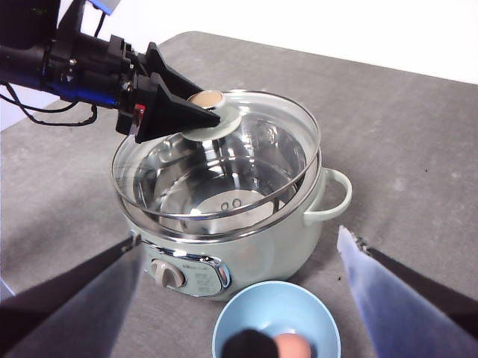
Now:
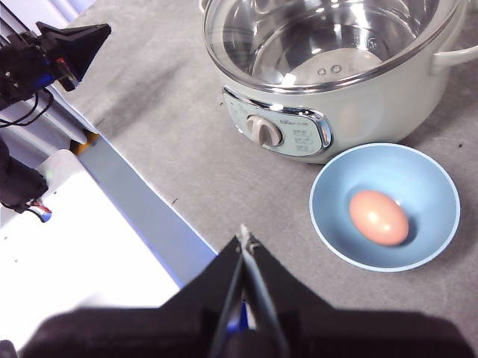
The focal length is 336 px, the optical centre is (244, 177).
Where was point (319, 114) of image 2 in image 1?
[217, 260]
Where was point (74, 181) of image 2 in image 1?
out of view
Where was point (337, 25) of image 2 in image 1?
[235, 173]
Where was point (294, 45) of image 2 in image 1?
[200, 187]
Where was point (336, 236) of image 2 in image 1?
out of view
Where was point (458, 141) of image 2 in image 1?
[338, 274]
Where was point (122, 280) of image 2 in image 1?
out of view
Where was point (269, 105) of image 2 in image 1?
[172, 251]
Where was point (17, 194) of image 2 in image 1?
out of view
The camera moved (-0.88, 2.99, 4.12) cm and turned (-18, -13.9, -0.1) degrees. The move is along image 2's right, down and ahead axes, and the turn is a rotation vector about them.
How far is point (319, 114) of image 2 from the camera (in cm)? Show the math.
Match in image 1: (217, 260)
Lens distortion: small
With the camera's turn undone = (217, 260) rotated by (18, 13.9, 0.1) degrees = (299, 153)
Shift in y = 153 - 114 = 39 px
Pixels from centre = 153 - 177 = -24 px
Depth = (focal length * move down - pixels from centre * move ahead) / shift = (336 * 2.99 - (-24) * 4.12) / 39 = (1004.64 - (-98.88)) / 39 = 1103.52 / 39 = 28.3 cm
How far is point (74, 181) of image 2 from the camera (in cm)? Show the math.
Match in image 1: out of view, so can't triangulate
Depth by eye: about 51.4 cm
